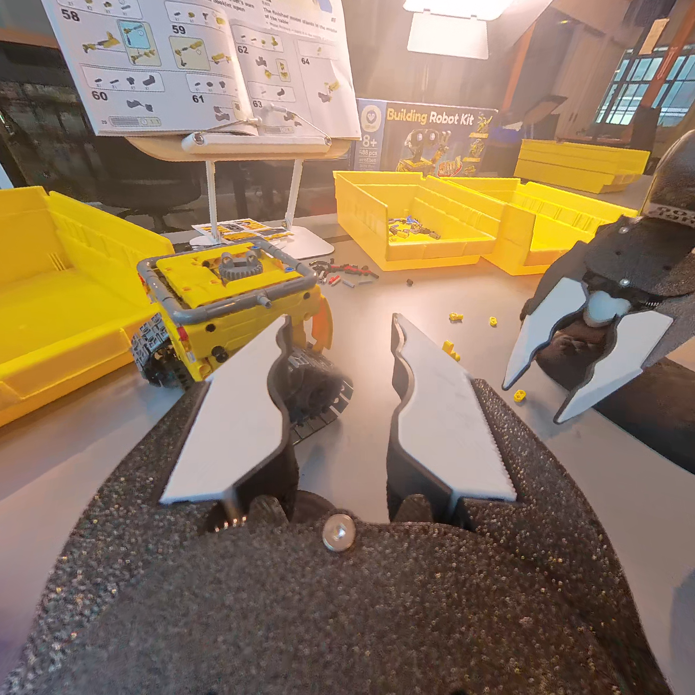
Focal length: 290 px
Q1. Tell me the distance between the camera and pixel <489, 358>. In metres, please. Leave out the unit.
A1. 0.322

Q2. I need the actual distance from the large yellow bin seen at <56, 300> to pixel <21, 253>, not the on-screen one. In metres, please. Leave out the unit.
A2. 0.095

Q3. How do the open instruction booklet seen at <203, 64> and the kit box seen at <425, 135> compare, which is closer to the camera?
A3. open instruction booklet

Q4. Which sits further from the lens, the tracked yellow toy vehicle seen at <229, 312> or the large yellow bin seen at <56, 300>?
A4. large yellow bin

Q5. Pixel <686, 458> or the grey table seen at <376, 300>, farther from camera?
A5. grey table seen at <376, 300>

Q6. The tracked yellow toy vehicle seen at <229, 312> and the grey table seen at <376, 300>: distance? In metres, please. Leave out the unit.
A6. 0.267

Q7. Pixel <203, 178> is how far from the camera? In metres, please. Leave out the unit.
A7. 2.552

Q8. Under 0.8 meters from the camera, pixel <144, 202>?
A8. No

